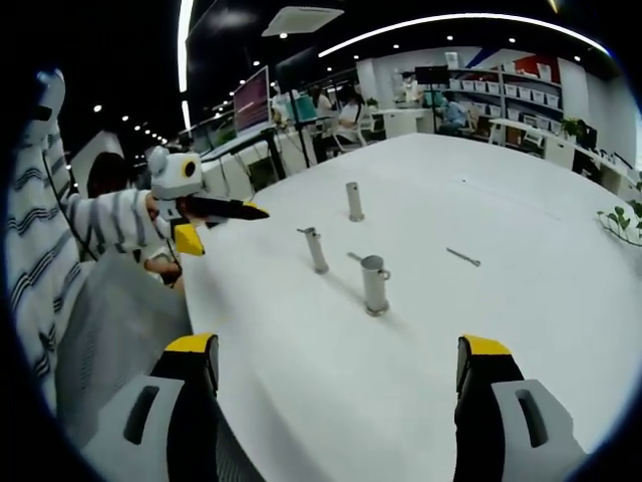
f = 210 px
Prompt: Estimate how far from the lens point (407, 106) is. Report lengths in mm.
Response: That's 3636 mm.

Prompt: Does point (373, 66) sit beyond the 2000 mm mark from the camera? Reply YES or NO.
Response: YES

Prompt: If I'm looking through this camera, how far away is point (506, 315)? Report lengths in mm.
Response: Roughly 156 mm.

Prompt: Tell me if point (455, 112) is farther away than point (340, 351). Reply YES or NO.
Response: YES

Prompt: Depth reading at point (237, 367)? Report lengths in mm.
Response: Roughly 179 mm.

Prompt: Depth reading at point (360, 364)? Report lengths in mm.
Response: Around 167 mm.

